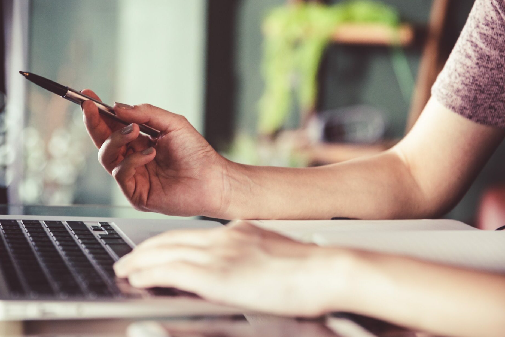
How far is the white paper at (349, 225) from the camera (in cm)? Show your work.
Edge pixels: (266, 229), (472, 226)
True size ~ 24.0 cm
Size in pixels = sqrt((472 - 266)**2 + (229 - 226)**2) = 206 px
Focal length ~ 590 px
Depth = focal length * true size / size in pixels = 590 * 24.0 / 206 = 68.7 cm
